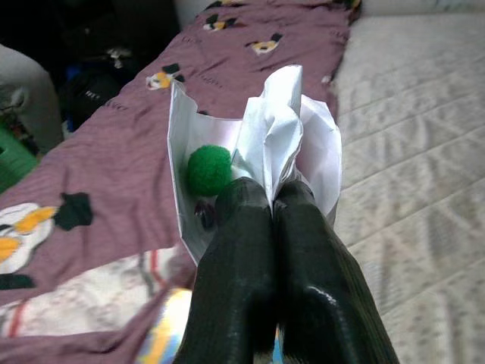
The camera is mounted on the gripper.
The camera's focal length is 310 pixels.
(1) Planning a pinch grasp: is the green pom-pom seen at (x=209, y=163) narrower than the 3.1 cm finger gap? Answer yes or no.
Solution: yes
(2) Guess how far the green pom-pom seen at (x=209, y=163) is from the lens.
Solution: 0.104 m
